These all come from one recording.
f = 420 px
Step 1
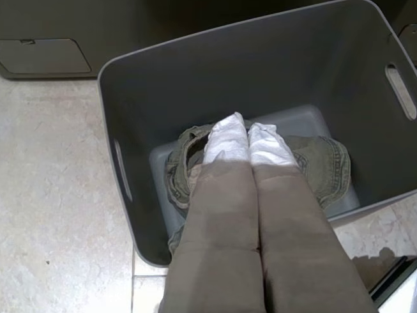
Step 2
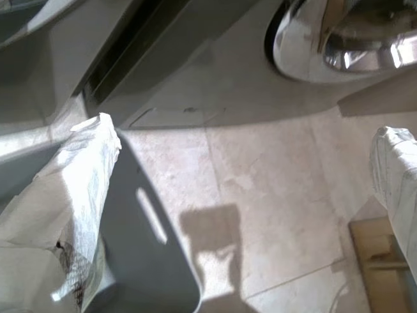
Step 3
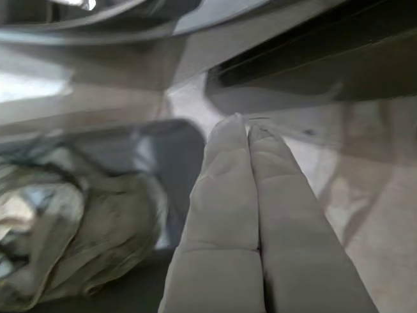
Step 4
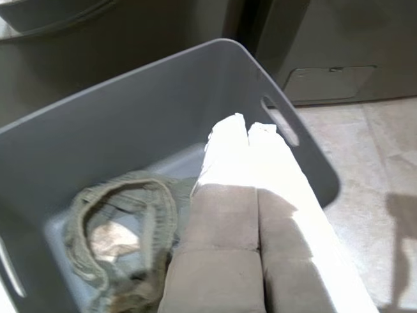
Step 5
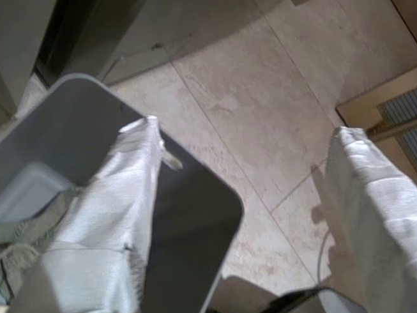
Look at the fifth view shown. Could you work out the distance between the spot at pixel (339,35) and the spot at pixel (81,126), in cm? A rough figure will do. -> 93 centimetres
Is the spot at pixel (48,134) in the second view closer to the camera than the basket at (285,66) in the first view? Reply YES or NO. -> NO
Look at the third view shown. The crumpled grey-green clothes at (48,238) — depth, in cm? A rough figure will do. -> 64 centimetres
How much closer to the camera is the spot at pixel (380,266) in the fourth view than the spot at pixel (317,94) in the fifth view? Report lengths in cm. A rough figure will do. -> 34 centimetres
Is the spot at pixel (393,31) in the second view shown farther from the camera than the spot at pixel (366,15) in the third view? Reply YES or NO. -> YES
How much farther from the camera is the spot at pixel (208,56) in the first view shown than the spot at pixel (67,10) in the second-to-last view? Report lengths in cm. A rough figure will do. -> 7 centimetres
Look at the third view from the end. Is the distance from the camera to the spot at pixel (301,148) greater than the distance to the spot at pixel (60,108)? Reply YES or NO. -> YES
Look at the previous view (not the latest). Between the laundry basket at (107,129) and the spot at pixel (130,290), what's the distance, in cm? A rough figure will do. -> 25 centimetres
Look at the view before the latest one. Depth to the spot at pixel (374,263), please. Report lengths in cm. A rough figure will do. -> 75 centimetres
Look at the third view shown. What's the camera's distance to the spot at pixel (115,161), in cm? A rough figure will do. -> 70 centimetres
